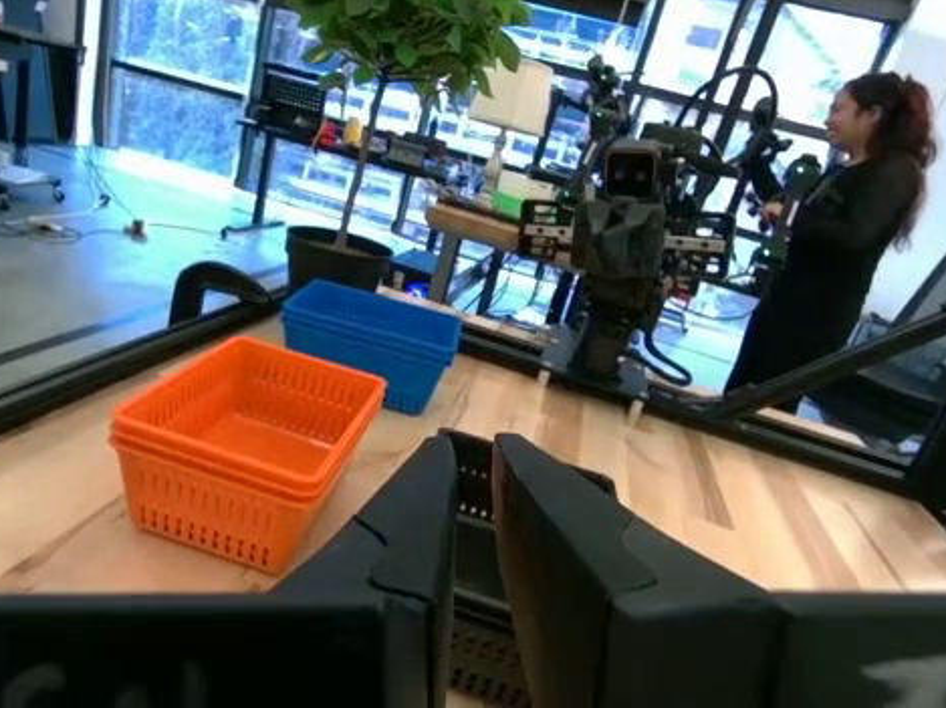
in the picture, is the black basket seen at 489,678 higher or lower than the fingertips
Lower.

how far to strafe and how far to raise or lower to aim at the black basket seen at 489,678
Right: 24 mm / down: 180 mm.

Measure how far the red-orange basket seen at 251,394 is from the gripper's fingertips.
377 mm.

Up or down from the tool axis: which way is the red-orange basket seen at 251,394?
Down.

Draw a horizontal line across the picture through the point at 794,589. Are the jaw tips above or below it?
Above.

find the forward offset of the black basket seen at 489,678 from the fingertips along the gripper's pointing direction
126 mm.

